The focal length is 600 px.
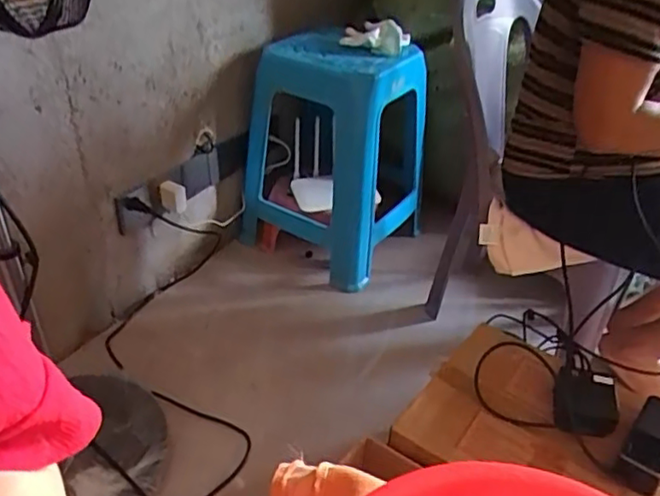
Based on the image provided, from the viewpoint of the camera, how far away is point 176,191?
1.181 metres

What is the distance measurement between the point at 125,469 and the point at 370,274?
657mm

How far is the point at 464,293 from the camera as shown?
4.519ft

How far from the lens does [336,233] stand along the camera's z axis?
1.310 metres

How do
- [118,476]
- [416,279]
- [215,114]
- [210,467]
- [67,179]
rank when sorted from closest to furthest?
[118,476], [67,179], [210,467], [215,114], [416,279]

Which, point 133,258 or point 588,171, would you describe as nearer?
point 588,171

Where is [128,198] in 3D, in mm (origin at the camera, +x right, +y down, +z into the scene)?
(-380, -93, 1134)

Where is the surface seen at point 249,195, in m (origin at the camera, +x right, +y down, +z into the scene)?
(-0.183, -0.120, 1.371)

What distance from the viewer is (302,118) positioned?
1.245 m

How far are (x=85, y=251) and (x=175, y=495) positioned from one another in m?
0.483

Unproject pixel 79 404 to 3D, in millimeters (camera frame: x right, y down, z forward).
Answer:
(-134, 84, 323)

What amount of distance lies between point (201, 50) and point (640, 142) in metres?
0.780

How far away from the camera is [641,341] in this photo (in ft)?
3.646

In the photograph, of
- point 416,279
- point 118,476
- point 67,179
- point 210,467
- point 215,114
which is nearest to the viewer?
point 118,476

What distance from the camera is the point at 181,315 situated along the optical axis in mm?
1278

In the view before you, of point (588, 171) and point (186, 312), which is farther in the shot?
point (186, 312)

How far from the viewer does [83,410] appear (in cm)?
32.2

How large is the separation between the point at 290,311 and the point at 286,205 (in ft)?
0.766

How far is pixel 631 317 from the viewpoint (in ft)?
3.893

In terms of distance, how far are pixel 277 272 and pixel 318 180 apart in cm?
22.9

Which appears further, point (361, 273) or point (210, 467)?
point (361, 273)

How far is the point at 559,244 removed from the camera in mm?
1009

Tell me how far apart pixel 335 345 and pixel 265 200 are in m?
0.360
